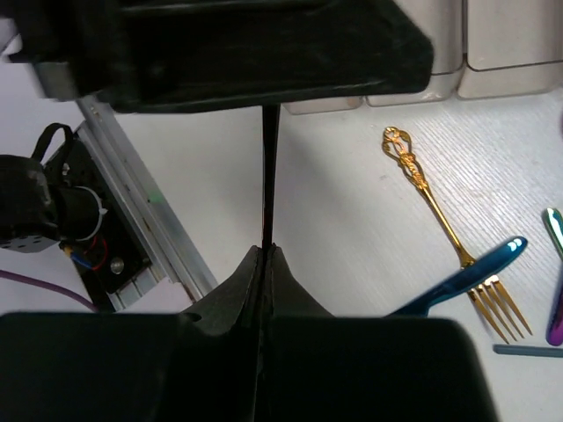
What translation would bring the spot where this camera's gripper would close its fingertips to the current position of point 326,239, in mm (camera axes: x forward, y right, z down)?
(189, 50, 6)

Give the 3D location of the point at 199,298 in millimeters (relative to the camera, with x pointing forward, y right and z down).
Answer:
(385, -92, 92)

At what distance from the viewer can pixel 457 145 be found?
302mm

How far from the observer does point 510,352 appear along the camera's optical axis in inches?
11.09

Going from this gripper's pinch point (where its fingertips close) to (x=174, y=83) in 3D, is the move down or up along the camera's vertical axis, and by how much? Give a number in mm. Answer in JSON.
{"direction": "up", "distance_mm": 53}

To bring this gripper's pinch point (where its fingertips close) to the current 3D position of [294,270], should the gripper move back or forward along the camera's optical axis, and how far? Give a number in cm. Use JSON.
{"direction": "forward", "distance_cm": 19.9}

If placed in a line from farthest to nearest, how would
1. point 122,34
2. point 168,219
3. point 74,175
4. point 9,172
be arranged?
point 74,175 → point 168,219 → point 9,172 → point 122,34

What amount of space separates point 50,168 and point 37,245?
15.6 cm

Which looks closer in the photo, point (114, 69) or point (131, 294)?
point (114, 69)

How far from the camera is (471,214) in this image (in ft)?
0.973

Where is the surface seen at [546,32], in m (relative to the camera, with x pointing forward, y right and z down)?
(0.283, 0.219, -0.152)

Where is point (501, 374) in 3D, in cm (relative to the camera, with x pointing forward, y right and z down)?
(28.5, 18.4, 13.2)

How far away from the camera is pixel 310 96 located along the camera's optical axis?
9.4cm

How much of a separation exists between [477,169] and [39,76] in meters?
0.313

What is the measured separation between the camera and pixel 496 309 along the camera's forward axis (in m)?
0.286

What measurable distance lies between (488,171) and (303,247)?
0.179 m

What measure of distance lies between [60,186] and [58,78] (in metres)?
0.355

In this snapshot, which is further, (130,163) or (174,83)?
(130,163)

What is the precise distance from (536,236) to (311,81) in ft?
0.917

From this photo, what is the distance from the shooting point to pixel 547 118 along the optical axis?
0.919 feet

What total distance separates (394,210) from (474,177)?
73mm

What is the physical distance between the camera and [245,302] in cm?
8.5

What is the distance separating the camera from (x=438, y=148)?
307 mm

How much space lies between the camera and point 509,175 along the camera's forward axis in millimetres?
288

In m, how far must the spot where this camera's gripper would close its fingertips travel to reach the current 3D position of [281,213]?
0.207

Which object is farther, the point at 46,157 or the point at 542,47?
the point at 46,157

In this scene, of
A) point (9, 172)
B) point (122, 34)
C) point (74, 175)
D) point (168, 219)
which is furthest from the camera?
point (74, 175)
